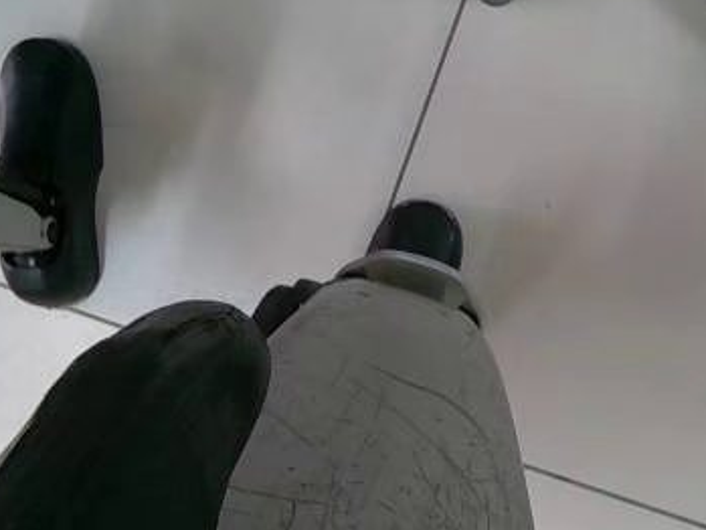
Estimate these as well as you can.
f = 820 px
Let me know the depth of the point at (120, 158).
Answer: 616 mm
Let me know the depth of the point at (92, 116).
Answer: 600 mm
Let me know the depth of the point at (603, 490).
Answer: 614 mm
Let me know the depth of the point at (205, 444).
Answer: 84 mm
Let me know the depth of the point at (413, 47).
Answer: 584 mm
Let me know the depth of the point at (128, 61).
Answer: 605 mm
